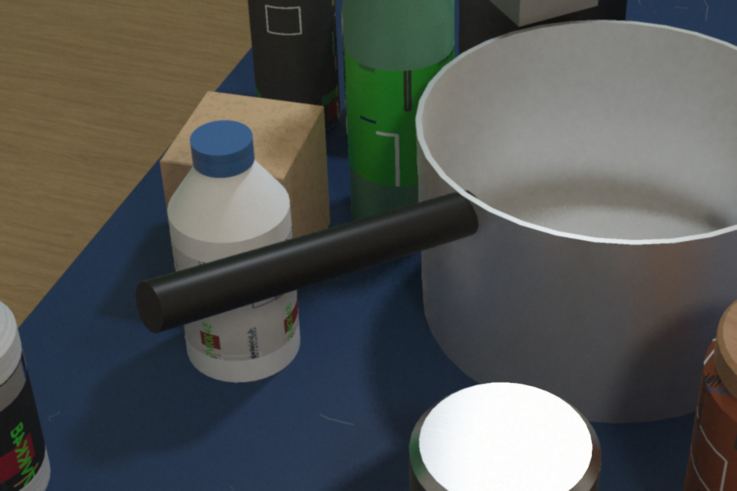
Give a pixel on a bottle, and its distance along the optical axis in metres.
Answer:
[228, 225], 0.690 metres

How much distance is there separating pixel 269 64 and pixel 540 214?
0.190 m

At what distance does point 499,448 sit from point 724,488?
10.2cm

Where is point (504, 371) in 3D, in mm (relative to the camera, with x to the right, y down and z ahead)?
(67, 63, 722)

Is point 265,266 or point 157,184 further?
point 157,184

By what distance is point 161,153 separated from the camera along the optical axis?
2.151 m

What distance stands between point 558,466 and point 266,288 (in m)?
0.146

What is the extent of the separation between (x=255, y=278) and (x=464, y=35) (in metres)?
0.313

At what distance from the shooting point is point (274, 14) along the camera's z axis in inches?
33.99

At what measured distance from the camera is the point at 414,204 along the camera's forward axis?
666 mm

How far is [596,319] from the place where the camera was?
0.675m

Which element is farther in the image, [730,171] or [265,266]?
[730,171]

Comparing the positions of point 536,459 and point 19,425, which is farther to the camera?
point 19,425

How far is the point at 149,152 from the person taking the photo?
2.154 meters

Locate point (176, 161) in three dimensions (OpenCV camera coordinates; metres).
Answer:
(-0.100, -0.044, 0.762)

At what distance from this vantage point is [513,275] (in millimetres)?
679

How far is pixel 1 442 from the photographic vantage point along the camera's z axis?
65.1cm

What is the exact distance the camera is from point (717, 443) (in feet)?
1.910
